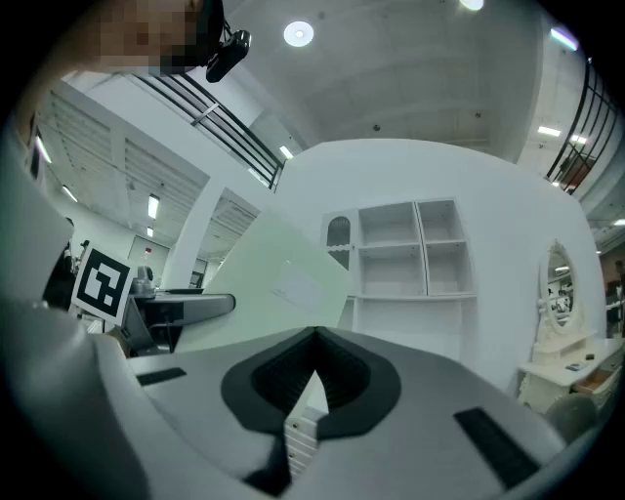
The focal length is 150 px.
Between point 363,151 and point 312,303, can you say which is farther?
point 363,151

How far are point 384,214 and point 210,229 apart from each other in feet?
11.697

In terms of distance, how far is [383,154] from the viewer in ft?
4.788

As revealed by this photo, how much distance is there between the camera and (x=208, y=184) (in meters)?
1.378

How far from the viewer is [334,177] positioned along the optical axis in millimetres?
1702

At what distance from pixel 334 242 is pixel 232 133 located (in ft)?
8.256

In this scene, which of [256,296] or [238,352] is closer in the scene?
[238,352]

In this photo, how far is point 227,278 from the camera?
7.09 inches

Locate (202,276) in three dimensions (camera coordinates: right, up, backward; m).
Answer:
(-4.937, -1.173, -5.640)

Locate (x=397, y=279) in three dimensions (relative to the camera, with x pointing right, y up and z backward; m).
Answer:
(0.604, -0.210, -0.966)

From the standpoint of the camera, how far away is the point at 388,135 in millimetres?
3272

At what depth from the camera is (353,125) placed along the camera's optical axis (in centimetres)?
327.0

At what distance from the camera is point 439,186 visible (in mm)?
1013

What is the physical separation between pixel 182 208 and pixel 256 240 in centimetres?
295.9

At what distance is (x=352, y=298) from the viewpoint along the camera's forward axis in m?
0.870

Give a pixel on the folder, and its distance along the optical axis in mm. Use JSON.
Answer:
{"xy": [263, 284], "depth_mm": 202}

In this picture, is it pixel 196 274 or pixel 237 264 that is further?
pixel 196 274

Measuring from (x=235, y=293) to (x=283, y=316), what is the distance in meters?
0.075
